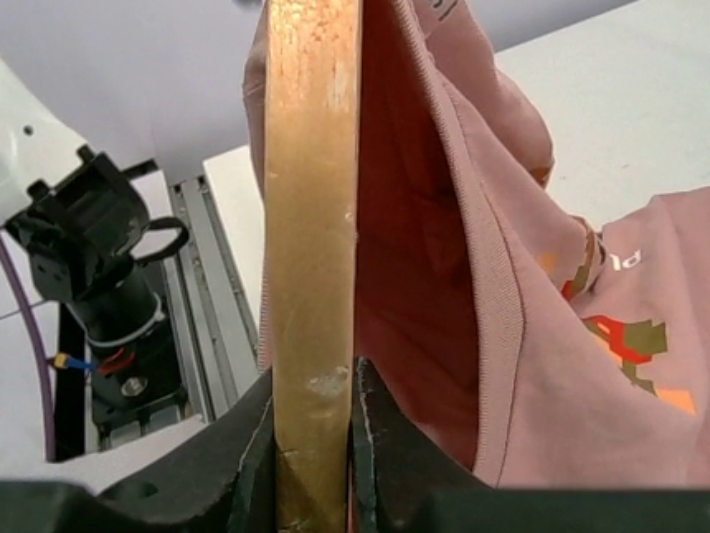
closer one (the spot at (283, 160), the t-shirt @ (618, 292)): The spot at (283, 160).
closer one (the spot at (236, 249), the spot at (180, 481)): The spot at (180, 481).
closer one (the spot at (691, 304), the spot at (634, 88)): The spot at (691, 304).
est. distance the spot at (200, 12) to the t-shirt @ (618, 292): 56.2 cm.
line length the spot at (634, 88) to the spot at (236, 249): 43.6 cm.
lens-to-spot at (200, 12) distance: 72.7 cm.
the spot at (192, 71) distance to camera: 75.5 cm.
